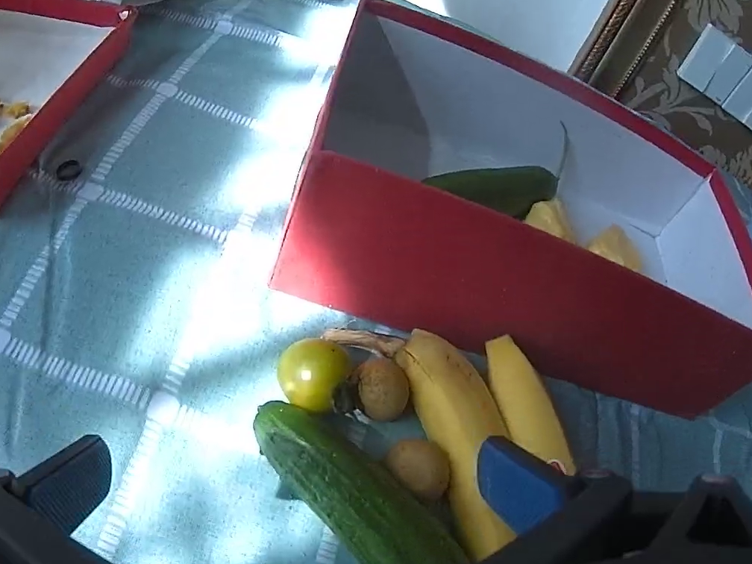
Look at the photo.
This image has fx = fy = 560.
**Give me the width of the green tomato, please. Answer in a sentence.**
My estimate is 2.8 centimetres.

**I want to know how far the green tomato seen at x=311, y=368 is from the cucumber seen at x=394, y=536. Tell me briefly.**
Roughly 8.0 centimetres.

